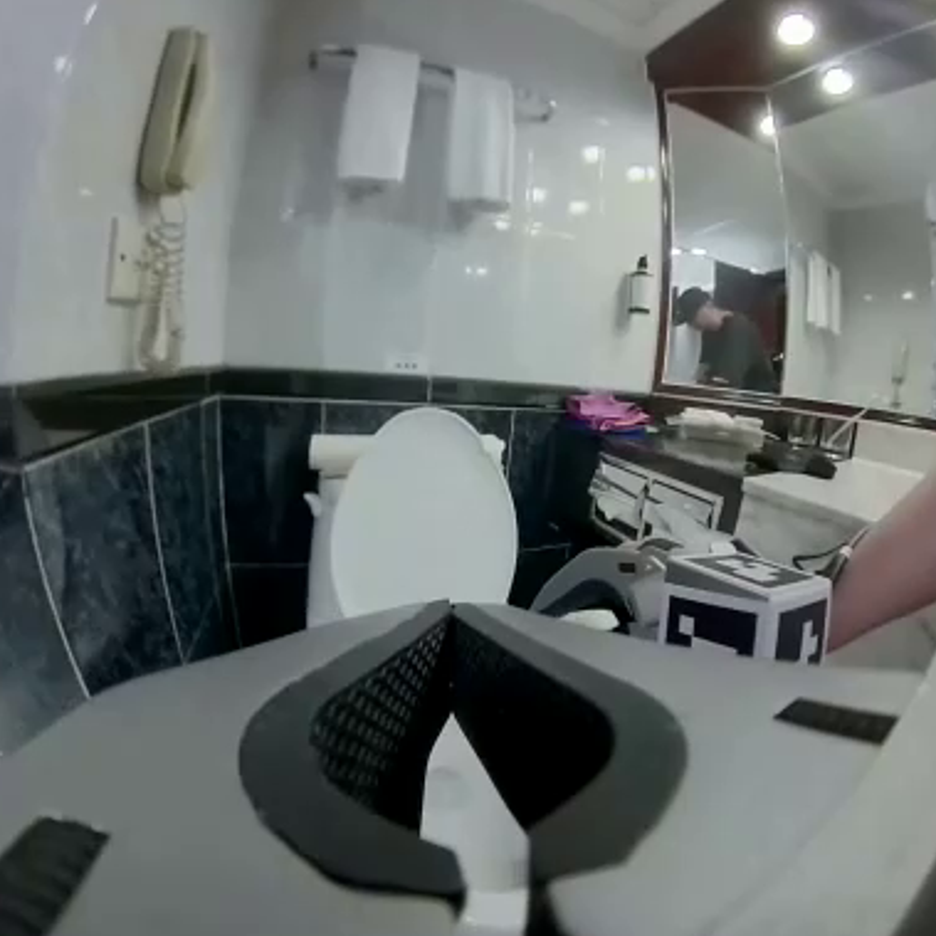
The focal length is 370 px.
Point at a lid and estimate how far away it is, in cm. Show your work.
Position in the image: (426, 522)
Opposite edges: (333, 517), (510, 500)
Size in pixels = sqrt((510 - 333)**2 + (517 - 500)**2) = 178 px
Actual size ~ 33.3 cm
Distance from the camera = focal length * actual size / size in pixels = 370 * 33.3 / 178 = 69.2 cm
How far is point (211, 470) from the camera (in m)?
0.681
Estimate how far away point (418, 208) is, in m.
0.792
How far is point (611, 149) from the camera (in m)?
0.922
